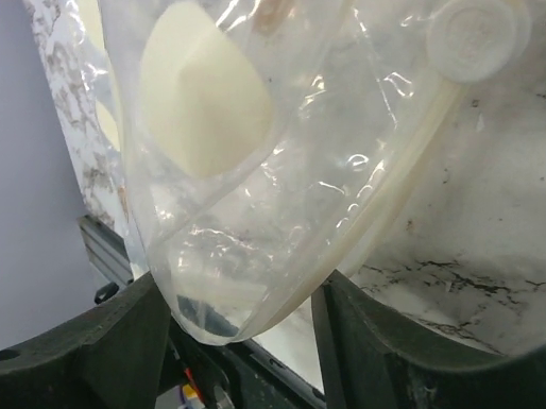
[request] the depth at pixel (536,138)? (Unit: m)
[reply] 0.102 m
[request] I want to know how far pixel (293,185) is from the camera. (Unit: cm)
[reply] 14.9 cm
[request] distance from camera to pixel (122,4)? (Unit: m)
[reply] 0.235 m
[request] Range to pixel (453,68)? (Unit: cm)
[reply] 10.7 cm
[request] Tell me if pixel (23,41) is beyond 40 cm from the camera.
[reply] yes
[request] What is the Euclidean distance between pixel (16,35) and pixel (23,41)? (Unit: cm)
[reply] 1.0 cm
